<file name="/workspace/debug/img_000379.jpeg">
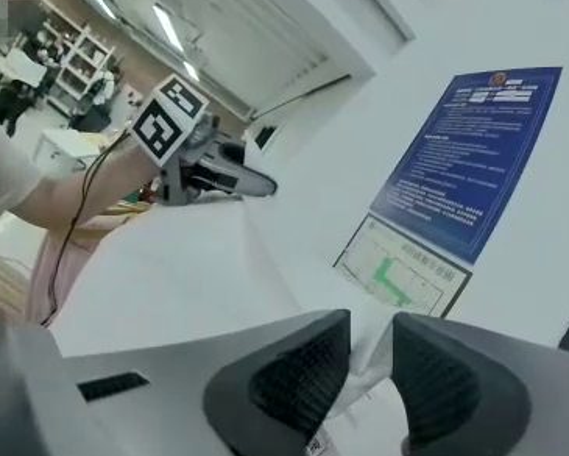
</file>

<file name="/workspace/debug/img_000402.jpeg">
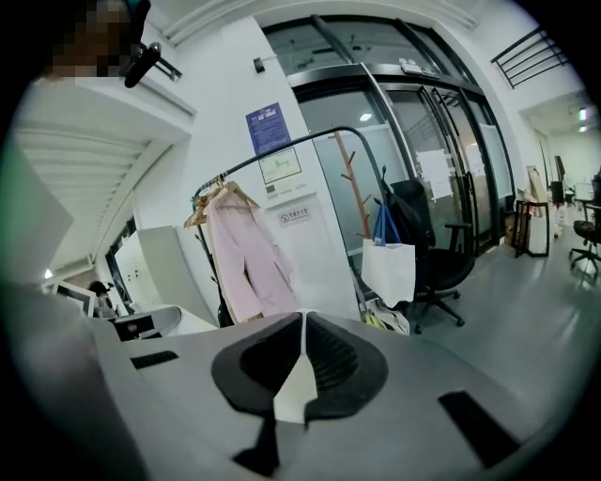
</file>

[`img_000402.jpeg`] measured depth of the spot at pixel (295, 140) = 0.61 m
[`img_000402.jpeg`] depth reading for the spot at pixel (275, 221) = 1.11 m
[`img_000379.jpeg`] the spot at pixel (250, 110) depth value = 5.71 m
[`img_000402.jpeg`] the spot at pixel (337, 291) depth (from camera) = 1.17 m
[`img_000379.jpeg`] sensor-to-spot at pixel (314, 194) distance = 0.86 m
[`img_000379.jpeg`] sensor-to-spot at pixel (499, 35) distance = 0.34 m
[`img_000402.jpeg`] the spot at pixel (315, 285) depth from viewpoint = 1.18 m
